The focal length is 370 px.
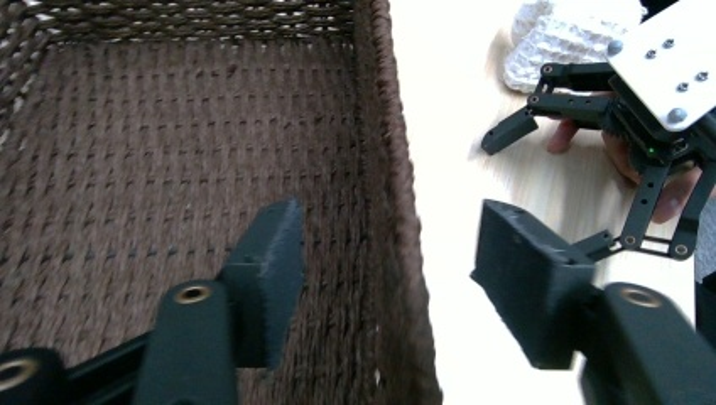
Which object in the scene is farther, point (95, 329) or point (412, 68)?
point (412, 68)

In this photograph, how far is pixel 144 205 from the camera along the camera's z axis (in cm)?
24.1

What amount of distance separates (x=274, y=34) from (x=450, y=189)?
0.196m

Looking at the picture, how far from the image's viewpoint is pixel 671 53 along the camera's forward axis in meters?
0.163

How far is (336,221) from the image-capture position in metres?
0.240

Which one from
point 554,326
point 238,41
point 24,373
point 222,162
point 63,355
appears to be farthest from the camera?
point 238,41

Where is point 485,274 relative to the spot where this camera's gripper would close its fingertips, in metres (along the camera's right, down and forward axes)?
(0.027, 0.013, -0.009)

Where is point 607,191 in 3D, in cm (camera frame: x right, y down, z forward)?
(19.1, -0.9, 28.0)

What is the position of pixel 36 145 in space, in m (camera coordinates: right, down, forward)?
(-0.227, -0.040, 0.257)

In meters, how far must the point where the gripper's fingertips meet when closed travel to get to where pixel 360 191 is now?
0.138

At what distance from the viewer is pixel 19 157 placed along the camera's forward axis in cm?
25.2

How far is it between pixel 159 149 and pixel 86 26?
133 millimetres

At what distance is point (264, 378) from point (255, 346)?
0.462 feet

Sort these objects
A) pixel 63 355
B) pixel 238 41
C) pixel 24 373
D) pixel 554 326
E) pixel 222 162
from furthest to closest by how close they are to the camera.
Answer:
pixel 238 41 > pixel 222 162 > pixel 63 355 > pixel 554 326 > pixel 24 373

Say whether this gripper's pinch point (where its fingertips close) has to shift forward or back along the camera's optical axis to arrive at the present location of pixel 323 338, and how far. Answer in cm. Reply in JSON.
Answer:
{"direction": "forward", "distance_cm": 9.3}

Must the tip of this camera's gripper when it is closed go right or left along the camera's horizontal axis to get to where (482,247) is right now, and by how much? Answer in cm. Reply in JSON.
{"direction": "right", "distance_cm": 2.7}

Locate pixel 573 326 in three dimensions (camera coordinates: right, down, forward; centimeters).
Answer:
(4.5, 2.6, 7.6)

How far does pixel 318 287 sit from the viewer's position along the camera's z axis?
0.720 ft

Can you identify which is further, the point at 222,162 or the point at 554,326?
the point at 222,162

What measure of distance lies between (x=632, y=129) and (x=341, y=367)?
0.214 m

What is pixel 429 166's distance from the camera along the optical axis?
281 mm

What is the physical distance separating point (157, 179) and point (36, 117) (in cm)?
11.3

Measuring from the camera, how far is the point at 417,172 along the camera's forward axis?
0.277 m

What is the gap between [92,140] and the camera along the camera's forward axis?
0.261m

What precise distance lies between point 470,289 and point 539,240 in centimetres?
16.7

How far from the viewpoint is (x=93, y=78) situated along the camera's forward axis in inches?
11.37

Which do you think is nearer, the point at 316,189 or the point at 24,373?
the point at 24,373
